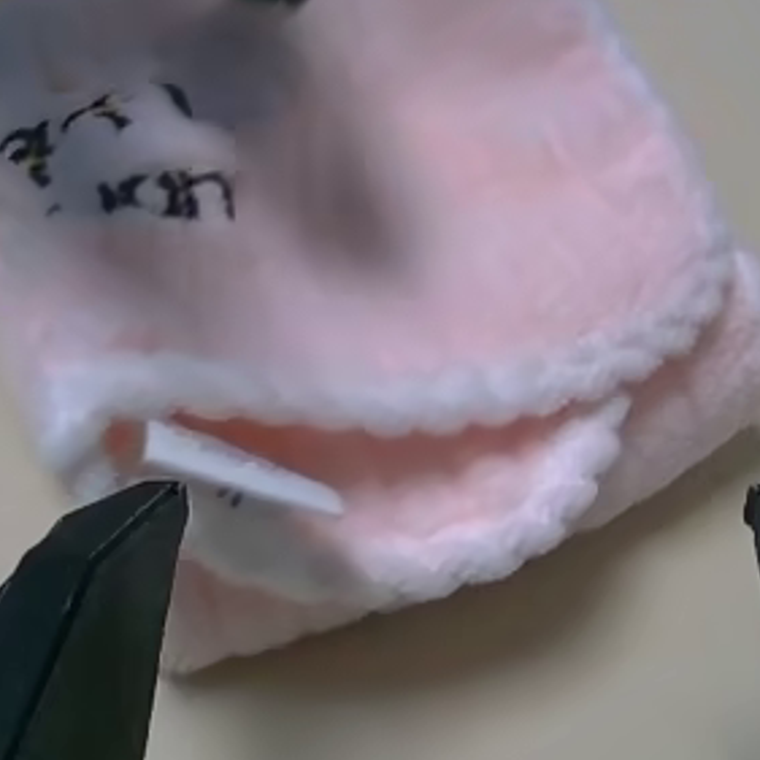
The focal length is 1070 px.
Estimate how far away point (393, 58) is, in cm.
21.2
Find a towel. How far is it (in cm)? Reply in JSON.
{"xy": [385, 239], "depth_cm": 19.0}
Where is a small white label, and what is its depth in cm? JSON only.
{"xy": [182, 455], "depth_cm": 14.9}
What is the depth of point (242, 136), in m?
0.197
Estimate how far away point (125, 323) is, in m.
0.165
